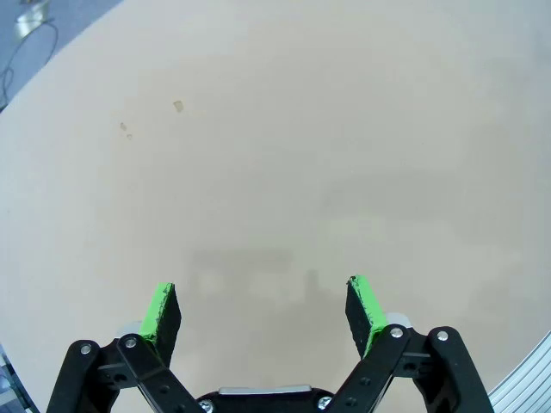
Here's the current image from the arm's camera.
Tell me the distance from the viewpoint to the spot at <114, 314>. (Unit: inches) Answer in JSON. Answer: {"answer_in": 10.1}
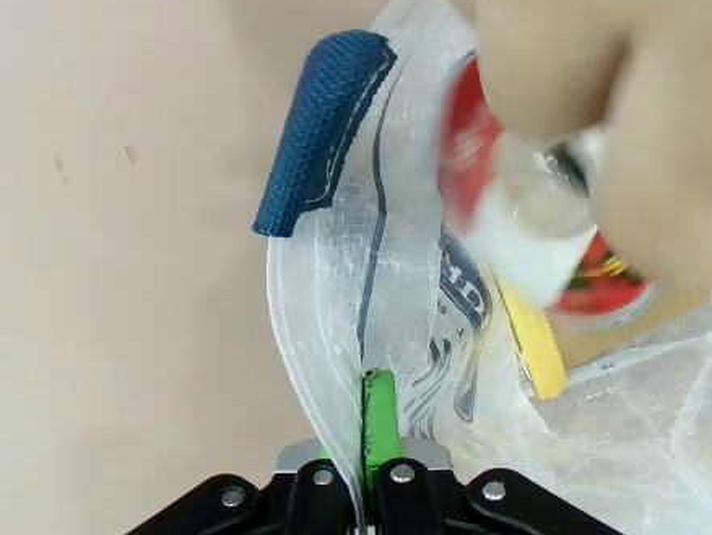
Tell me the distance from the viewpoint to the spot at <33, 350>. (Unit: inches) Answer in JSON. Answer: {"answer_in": 15.9}
